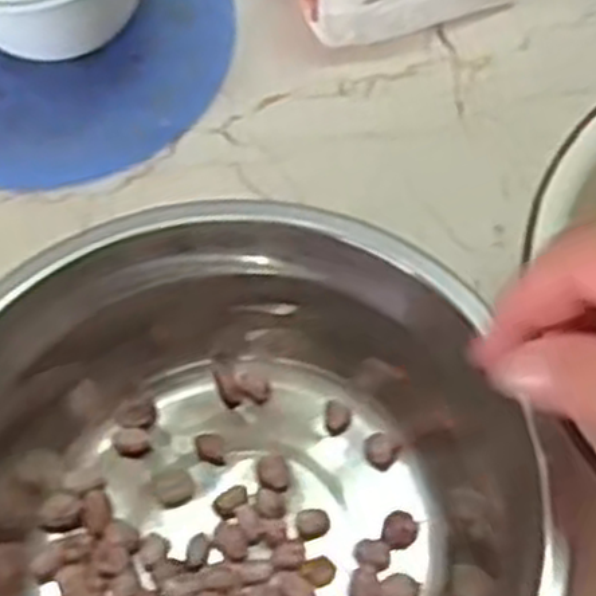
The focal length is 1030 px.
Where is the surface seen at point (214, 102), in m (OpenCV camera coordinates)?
(-0.034, -0.081, 0.431)

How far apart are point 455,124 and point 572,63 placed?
0.203 ft

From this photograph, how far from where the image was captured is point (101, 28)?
425 mm

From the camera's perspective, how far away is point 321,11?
0.416 meters

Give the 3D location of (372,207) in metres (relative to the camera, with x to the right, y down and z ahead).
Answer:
(0.030, -0.036, 0.404)

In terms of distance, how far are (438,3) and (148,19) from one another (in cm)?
12.4

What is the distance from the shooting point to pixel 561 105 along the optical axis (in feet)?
1.380

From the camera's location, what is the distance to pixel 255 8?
0.450 meters

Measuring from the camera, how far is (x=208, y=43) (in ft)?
1.455

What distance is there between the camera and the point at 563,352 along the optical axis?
0.237 metres

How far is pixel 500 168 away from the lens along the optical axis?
1.332 ft

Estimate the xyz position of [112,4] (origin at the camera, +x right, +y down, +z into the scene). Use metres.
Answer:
(-0.072, -0.115, 0.414)

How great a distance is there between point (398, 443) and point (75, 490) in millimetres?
109

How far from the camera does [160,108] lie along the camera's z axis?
431 millimetres

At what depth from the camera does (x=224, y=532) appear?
0.339 m
